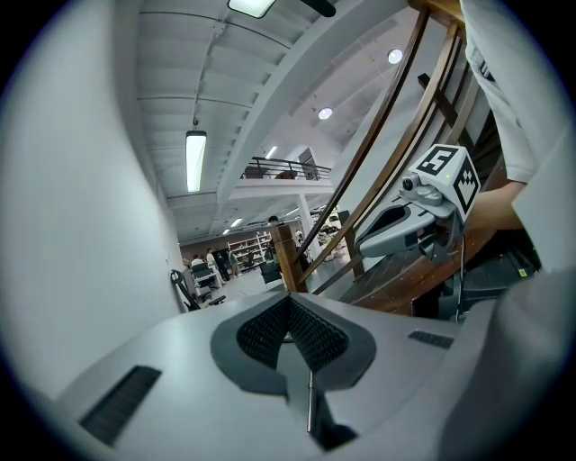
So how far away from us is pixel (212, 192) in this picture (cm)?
300.0 centimetres.
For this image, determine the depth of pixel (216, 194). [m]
3.068 metres from the camera.
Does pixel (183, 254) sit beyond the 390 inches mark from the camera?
no
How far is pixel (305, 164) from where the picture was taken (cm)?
507.9 centimetres or so.
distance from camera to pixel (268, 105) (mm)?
About 1065 millimetres from the camera.
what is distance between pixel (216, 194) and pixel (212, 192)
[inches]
I'd say 4.3 inches.
